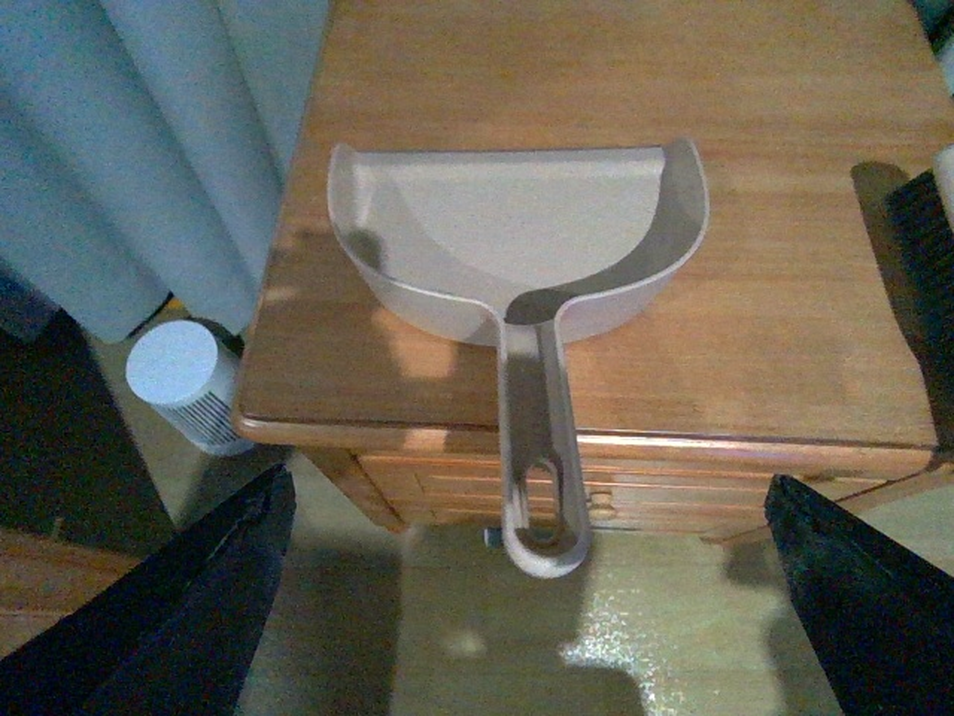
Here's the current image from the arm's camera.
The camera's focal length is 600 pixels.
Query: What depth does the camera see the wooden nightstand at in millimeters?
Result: 343
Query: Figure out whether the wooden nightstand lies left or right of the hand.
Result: right
